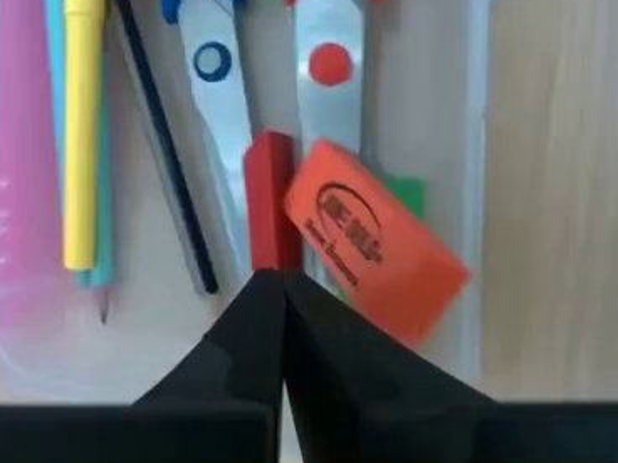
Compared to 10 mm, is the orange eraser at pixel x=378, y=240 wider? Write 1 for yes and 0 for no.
1
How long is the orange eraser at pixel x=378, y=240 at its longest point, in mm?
45 mm.
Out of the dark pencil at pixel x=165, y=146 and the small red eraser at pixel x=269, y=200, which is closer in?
The small red eraser.
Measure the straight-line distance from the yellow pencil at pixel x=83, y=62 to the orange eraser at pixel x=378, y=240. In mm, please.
97 mm.
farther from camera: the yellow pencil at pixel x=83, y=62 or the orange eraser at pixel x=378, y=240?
The yellow pencil.
